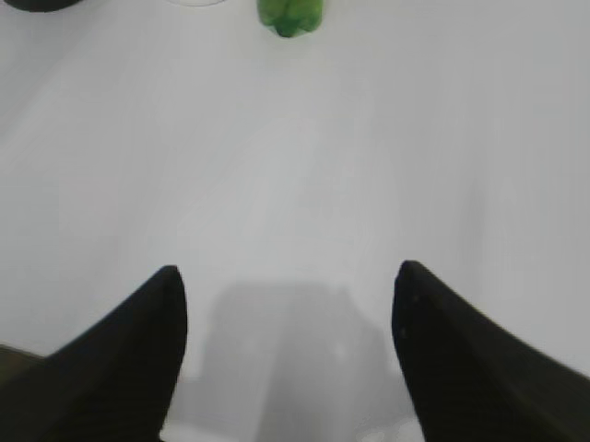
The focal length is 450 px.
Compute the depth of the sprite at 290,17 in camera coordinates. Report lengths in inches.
Approximately 14.9 in.
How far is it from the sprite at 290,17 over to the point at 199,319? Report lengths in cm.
Approximately 25.6 cm.
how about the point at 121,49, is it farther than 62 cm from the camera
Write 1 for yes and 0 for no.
0
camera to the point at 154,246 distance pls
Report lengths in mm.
Approximately 293 mm.
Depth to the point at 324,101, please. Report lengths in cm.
Approximately 35.8 cm.
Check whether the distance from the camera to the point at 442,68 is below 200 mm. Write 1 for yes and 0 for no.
0
